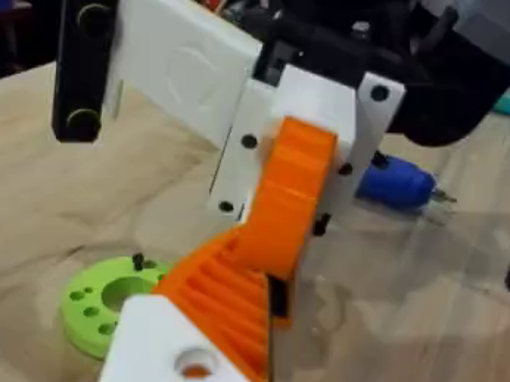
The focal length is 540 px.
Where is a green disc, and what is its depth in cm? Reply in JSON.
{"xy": [109, 280], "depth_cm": 36.8}
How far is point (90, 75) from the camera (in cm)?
30.5
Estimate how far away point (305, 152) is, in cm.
17.4
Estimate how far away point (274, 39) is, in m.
0.237
